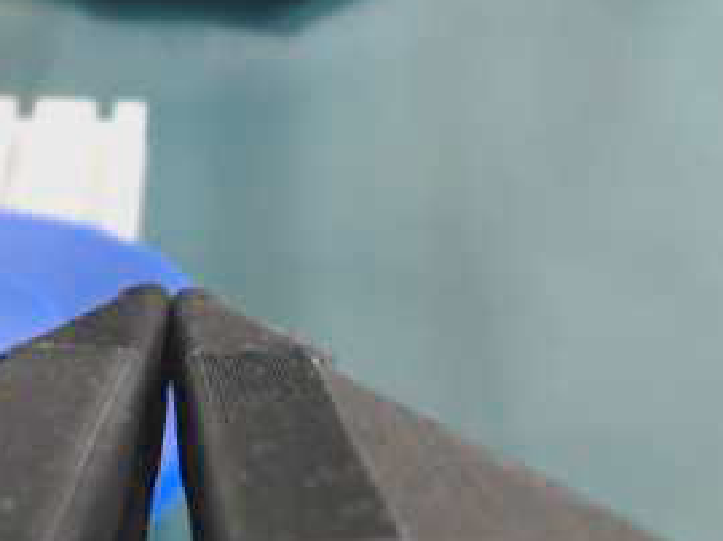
From where the camera stands, is the spot at (440, 148) or the spot at (552, 408) closer? Return JSON.

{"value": "spot at (552, 408)"}

whether the spot at (622, 456) is farther from the viewer than the spot at (692, 73)
Return JSON.

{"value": false}

How far away does the spot at (330, 172) sit from the point where this was shot? Give it in centimeters. Round it. Return JSON.

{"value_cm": 69}

At what distance from the camera does the spot at (469, 73) appear? Give it in centimeters. Round it. Return JSON.

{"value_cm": 78}

Give me the depth of the spot at (199, 87). Give it in centimeters. Round it. Return JSON.

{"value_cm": 75}

